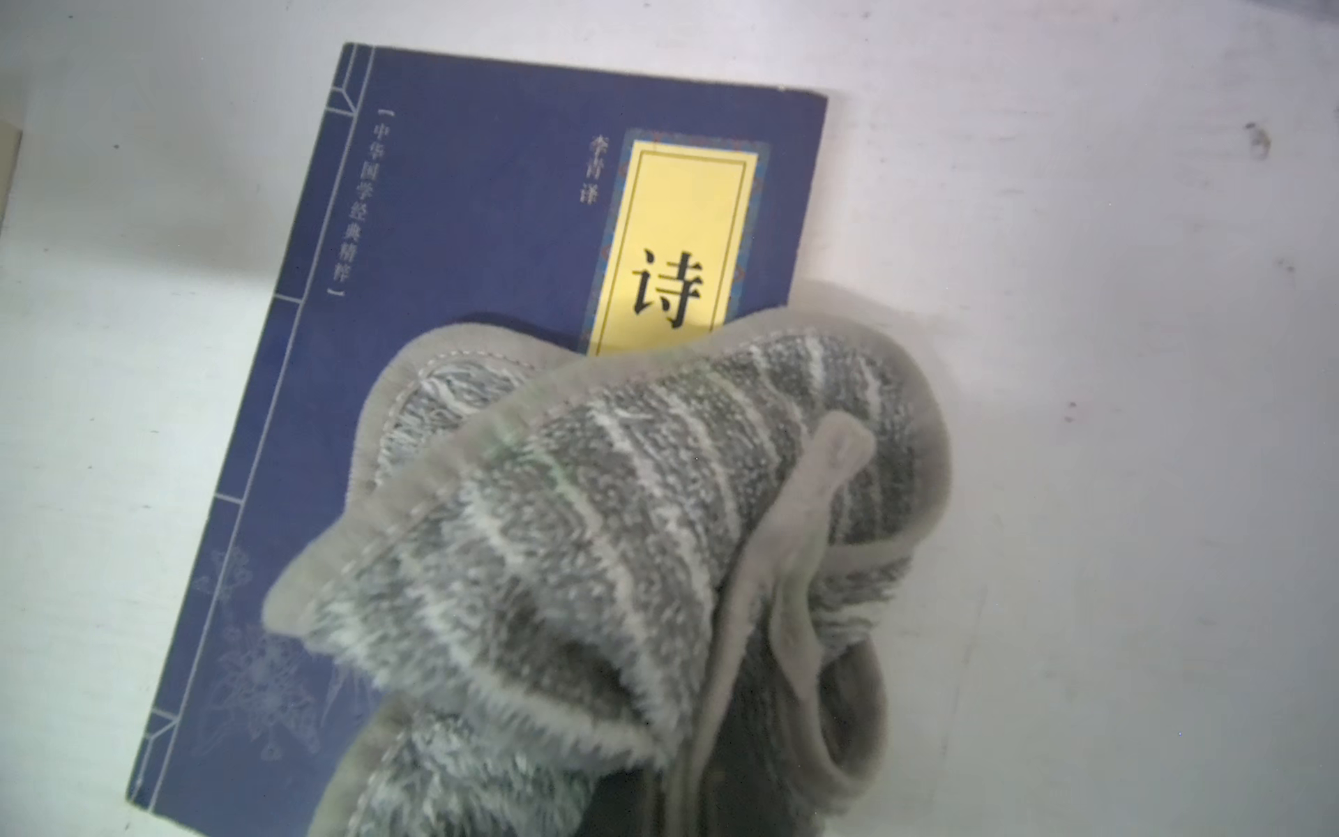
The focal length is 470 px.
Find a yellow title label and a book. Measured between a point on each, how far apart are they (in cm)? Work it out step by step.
Yellow title label: at (667, 283), depth ≈ 11.8 cm
Book: at (579, 207), depth ≈ 12.4 cm
Difference across the image ≈ 3.1 cm
Depth difference = 12.4 - 11.8 = 0.6 cm
Straight-line distance = √(difference across the image² + depth difference²) = √(3.1² + 0.6²) = 3.2 cm
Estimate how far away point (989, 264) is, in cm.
11.3
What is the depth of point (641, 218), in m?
0.121
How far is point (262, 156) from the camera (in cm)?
14.4
